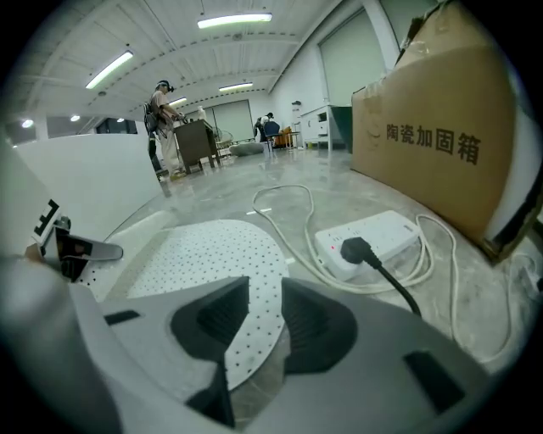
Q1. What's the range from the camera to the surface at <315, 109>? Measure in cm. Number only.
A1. 182.1

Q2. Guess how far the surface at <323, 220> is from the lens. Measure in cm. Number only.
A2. 28.4

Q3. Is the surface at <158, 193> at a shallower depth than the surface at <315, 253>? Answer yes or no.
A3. no

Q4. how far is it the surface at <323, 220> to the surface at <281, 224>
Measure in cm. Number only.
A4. 10.0

